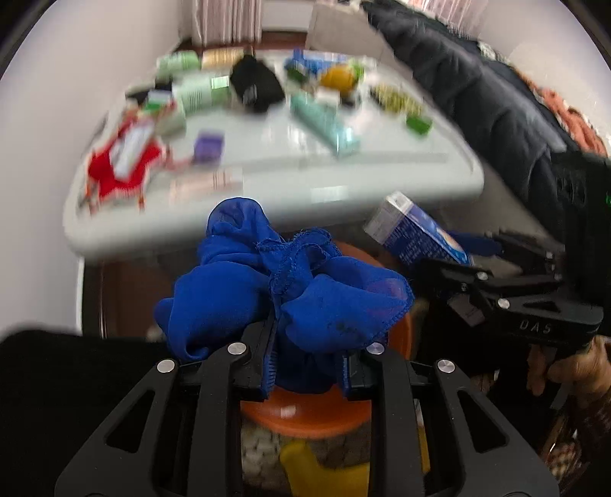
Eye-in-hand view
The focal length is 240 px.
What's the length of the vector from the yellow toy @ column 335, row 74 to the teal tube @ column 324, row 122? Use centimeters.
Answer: Around 13 centimeters
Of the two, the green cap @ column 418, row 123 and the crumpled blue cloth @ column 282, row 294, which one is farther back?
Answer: The green cap
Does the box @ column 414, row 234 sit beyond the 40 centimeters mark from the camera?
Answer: No
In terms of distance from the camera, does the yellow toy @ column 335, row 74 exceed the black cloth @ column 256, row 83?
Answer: Yes
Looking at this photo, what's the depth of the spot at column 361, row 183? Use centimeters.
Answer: Around 25 centimeters
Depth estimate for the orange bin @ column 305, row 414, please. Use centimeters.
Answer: Around 23 centimeters
